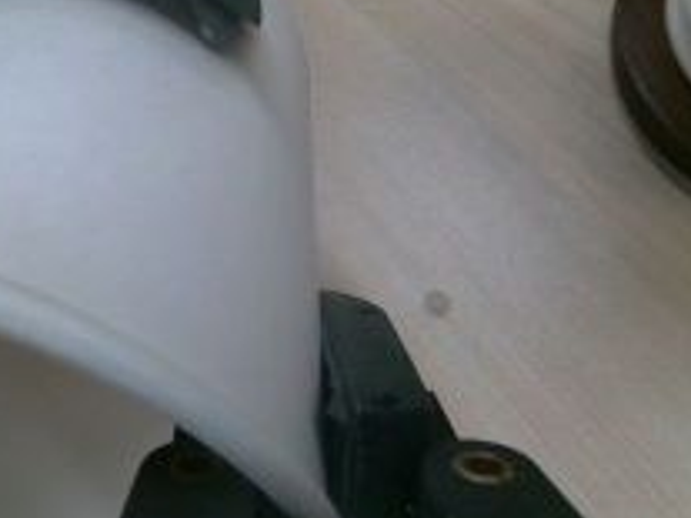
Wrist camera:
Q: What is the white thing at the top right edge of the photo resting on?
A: A dark brown round base
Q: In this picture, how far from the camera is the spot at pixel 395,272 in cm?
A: 18.4 cm
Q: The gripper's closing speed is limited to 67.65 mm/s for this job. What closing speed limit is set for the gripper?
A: 67.65 mm/s
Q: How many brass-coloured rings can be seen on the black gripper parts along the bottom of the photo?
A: Two brass-coloured rings can be seen.
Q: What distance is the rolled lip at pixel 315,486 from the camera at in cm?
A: 7.2 cm
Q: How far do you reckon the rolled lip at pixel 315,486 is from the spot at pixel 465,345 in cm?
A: 10.6 cm
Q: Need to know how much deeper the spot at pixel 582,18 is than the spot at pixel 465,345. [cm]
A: 2.7 cm
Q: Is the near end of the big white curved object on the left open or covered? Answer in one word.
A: Open
